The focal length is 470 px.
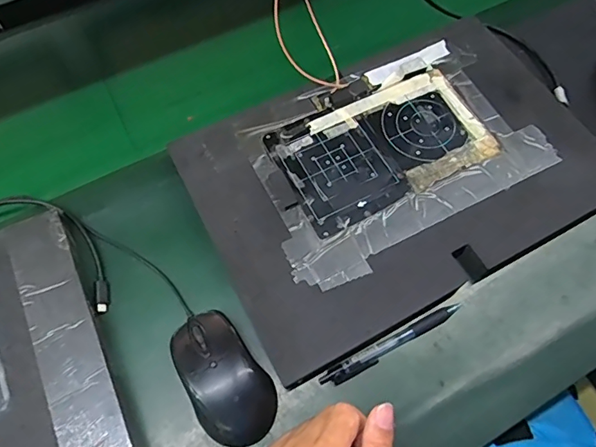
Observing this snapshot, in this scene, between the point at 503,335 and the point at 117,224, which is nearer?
the point at 503,335

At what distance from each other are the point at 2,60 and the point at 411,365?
71.0cm

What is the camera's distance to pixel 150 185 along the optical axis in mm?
475

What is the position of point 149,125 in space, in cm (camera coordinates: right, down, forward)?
(-17.1, -11.4, 53.6)

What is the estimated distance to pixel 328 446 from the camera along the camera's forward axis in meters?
0.318

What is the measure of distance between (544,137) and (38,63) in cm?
71.0

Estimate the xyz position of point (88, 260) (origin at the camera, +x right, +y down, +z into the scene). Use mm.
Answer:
(-198, 35, 445)

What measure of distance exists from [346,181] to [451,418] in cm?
22.5

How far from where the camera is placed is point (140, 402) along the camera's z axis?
0.403m

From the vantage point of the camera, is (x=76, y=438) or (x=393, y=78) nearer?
(x=76, y=438)

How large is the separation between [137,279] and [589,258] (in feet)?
1.405

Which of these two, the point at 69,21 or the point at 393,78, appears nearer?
the point at 393,78

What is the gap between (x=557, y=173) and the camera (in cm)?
45.3

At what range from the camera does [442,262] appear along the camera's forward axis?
0.421 metres

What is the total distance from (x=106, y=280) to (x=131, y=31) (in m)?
0.456

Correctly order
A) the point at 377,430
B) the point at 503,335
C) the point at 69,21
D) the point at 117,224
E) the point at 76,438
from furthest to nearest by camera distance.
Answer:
the point at 69,21 → the point at 117,224 → the point at 503,335 → the point at 76,438 → the point at 377,430

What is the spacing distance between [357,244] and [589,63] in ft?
1.150

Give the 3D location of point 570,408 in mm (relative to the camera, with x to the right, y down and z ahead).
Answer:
(322, 218, 559)

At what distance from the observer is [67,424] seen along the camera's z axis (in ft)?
1.208

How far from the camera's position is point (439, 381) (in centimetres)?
40.1

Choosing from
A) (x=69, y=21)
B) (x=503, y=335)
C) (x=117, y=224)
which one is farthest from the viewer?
(x=69, y=21)

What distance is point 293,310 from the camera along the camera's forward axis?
1.330ft

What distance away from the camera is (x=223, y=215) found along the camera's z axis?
17.30 inches
